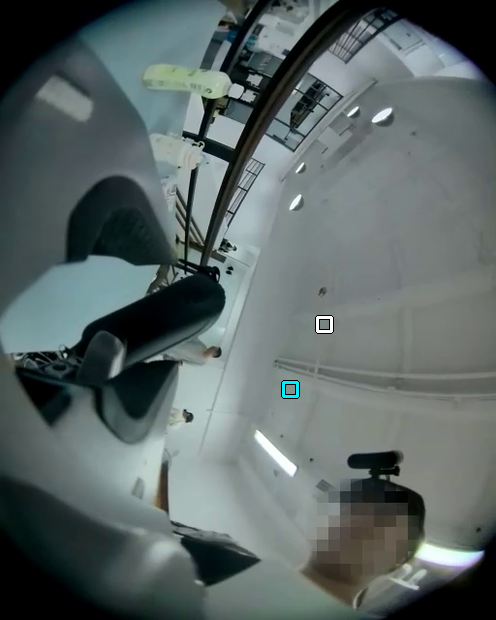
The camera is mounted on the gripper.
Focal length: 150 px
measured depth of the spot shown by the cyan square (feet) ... 10.1
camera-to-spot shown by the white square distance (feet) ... 10.1
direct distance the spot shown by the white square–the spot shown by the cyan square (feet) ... 5.6
